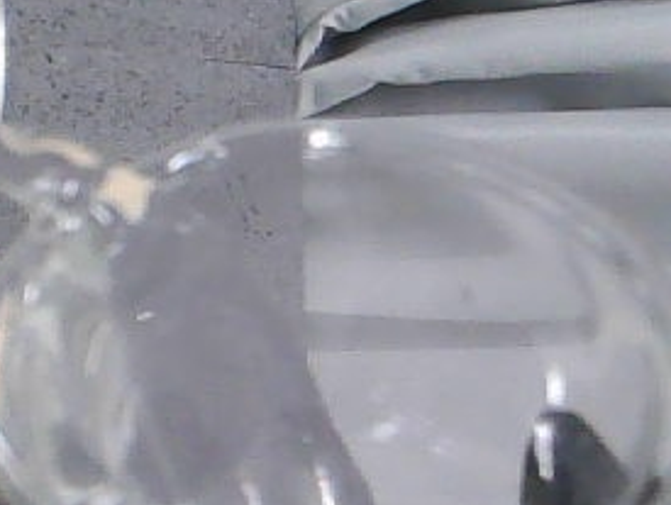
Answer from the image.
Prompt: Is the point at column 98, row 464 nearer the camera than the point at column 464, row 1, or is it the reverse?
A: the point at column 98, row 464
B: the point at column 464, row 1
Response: A

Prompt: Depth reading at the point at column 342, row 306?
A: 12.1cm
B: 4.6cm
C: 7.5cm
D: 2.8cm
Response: A

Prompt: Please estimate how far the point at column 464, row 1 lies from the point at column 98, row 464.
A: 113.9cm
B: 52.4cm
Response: B

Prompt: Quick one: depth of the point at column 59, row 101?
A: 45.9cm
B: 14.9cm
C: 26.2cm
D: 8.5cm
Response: A

